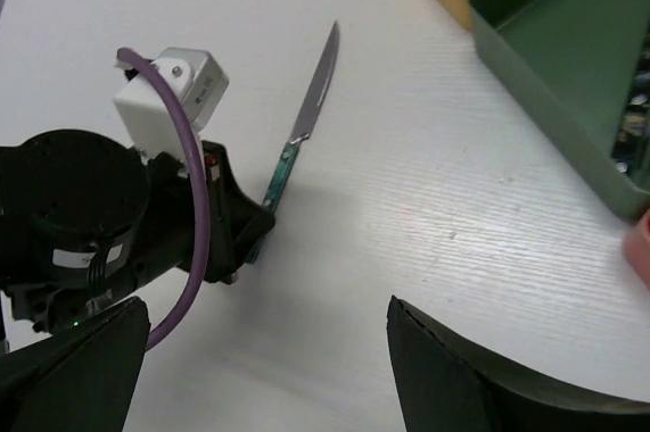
lateral correction for the green tray at (560, 40) (cm; count right as positive): 20.3
the teal-handled knife at (317, 91) lateral offset from jaws (cm; use signs: + is right): 3.2
the teal-handled knife at (317, 91) approach depth from fingertips (cm): 29.2
